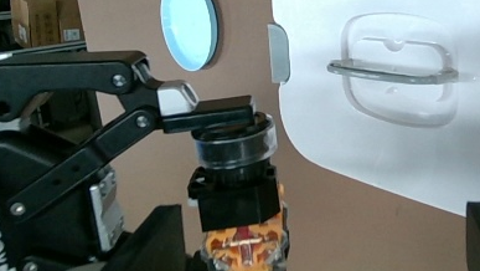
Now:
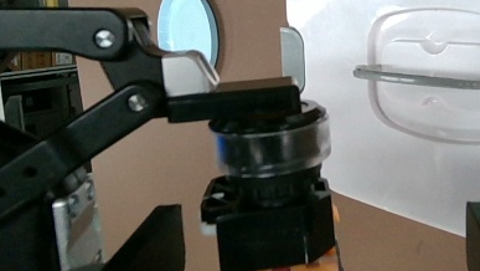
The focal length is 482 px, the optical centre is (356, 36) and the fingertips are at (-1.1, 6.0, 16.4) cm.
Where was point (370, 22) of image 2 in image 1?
[342, 23]
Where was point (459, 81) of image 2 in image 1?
[412, 77]
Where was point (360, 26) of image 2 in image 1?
[334, 25]
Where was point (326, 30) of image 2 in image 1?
[306, 27]
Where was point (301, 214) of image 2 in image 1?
[255, 192]
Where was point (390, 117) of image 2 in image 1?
[360, 103]
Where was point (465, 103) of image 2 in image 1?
[419, 93]
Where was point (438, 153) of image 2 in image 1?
[398, 134]
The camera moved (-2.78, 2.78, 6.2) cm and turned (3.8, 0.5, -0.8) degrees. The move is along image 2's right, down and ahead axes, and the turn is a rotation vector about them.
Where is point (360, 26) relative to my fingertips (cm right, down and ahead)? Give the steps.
In image 1: (334, 25)
Lens distortion: small
Without the rotation = (334, 25) rotated by (-3.8, -0.5, 0.8) degrees = (330, 57)
Parallax in y = 57 - 26 = 31 px
Pixels from centre = 57 - 36 = 21 px
Depth = (focal length * move down - pixels from centre * move ahead) / parallax = (482 * 2.78 - 21 * 6.2) / 31 = (1339.96 - 130.2) / 31 = 1209.76 / 31 = 39.0 cm
Right of the camera = (x - centre x) * depth / focal length = (360 - 356) * 39.0 / 482 = 0.3 cm
Down from the camera = (y - centre y) * depth / focal length = (26 - 36) * 39.0 / 482 = -0.8 cm
Offset = (right, down, depth) - fingertips = (0.3, -0.8, 39.0) - (-1.1, 6.0, 16.4) = (1.4, -6.8, 22.6) cm
Is that point where the fingertips would close? no
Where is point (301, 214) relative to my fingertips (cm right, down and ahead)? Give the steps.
In image 1: (255, 192)
Lens distortion: small
Without the rotation = (255, 192) rotated by (-3.8, -0.5, 0.8) degrees = (246, 227)
Parallax in x = 246 - 301 = -55 px
Pixels from centre = 246 - 356 = -110 px
Depth = (focal length * move right - pixels from centre * move ahead) / parallax = (482 * (-2.78) - (-110) * 6.2) / (-55) = (-1339.96 - (-682)) / (-55) = -657.96 / (-55) = 12.0 cm
Right of the camera = (x - centre x) * depth / focal length = (301 - 356) * 12.0 / 482 = -1.4 cm
Down from the camera = (y - centre y) * depth / focal length = (214 - 36) * 12.0 / 482 = 4.4 cm
Offset = (right, down, depth) - fingertips = (-1.4, 4.4, 12.0) - (-1.1, 6.0, 16.4) = (-0.3, -1.6, -4.4) cm
Is that point where the fingertips would close? no
